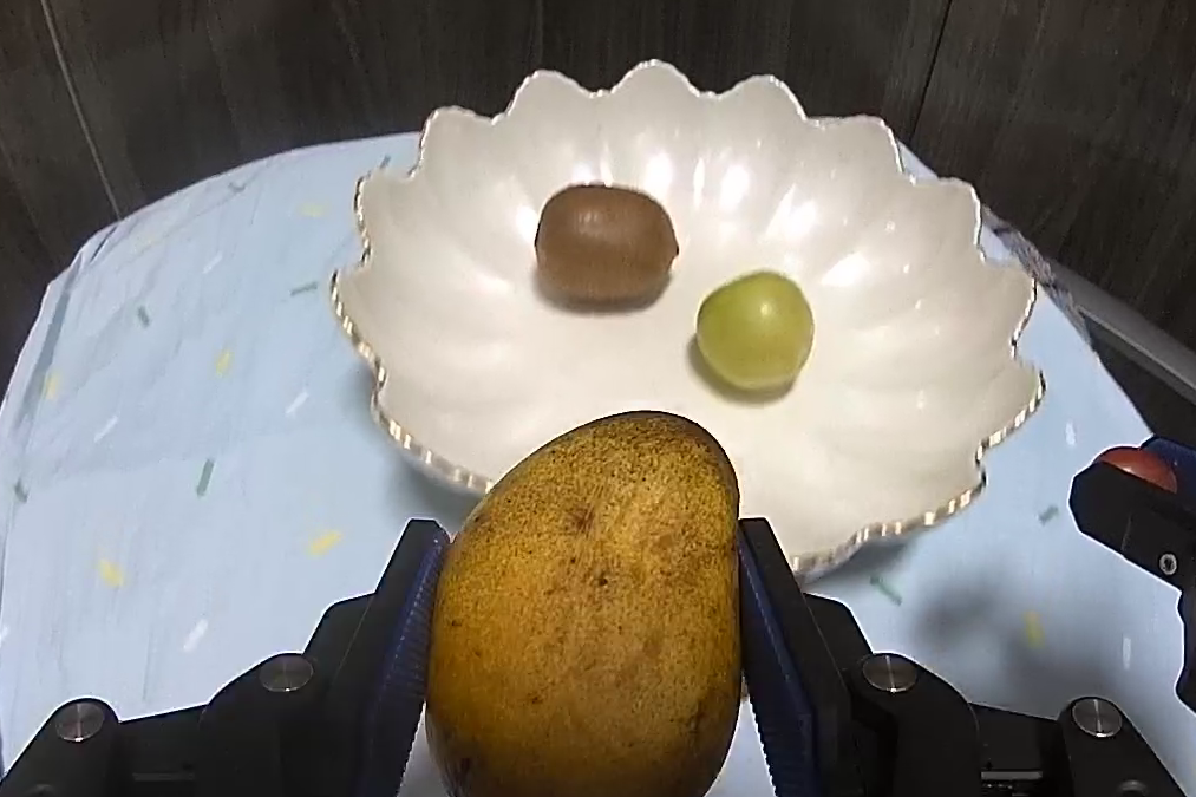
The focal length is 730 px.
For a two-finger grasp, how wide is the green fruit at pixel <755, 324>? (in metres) That'd be about 0.047 metres.
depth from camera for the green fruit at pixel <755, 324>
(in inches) The camera is 10.7 inches from the green fruit at pixel <755, 324>.
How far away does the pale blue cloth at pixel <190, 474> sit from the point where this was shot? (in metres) It's about 0.266 metres away.
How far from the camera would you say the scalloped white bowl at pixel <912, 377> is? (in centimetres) Around 29.4 centimetres.
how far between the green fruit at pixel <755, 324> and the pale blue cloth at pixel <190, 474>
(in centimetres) Estimated: 23.6 centimetres.
